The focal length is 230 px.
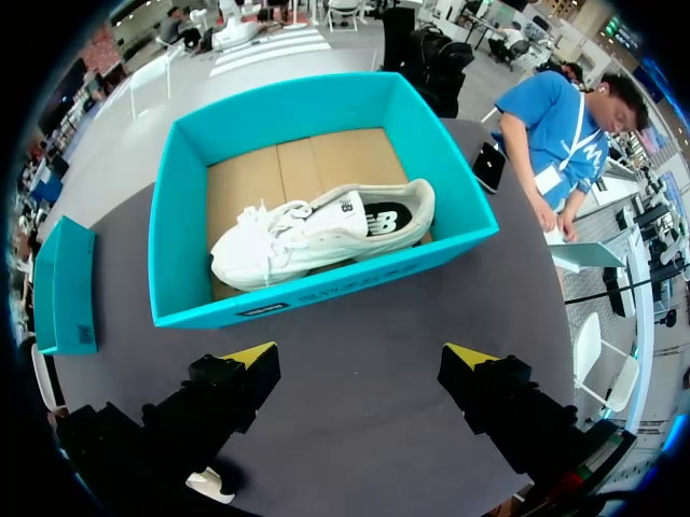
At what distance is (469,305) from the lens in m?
0.335

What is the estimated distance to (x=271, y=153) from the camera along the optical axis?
350 mm

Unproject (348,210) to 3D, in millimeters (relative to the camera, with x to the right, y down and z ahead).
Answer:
(-13, -55, 228)

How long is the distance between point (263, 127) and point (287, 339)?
1.115 feet

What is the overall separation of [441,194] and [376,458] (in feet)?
1.353

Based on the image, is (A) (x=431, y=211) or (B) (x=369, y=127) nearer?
(A) (x=431, y=211)

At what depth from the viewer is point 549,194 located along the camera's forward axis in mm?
609

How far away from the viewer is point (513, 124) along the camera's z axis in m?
0.490

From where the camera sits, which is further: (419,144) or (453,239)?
(419,144)

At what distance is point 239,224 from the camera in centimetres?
24.5

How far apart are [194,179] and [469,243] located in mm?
407

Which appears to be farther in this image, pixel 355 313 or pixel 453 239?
pixel 355 313

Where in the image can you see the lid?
[65, 284]

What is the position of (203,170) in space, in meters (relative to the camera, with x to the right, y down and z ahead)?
(-0.284, -0.169, 0.310)

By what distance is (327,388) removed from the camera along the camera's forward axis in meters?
0.281

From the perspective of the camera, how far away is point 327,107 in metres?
0.311

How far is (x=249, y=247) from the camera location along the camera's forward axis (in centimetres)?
23.3

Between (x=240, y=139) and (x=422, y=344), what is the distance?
446mm
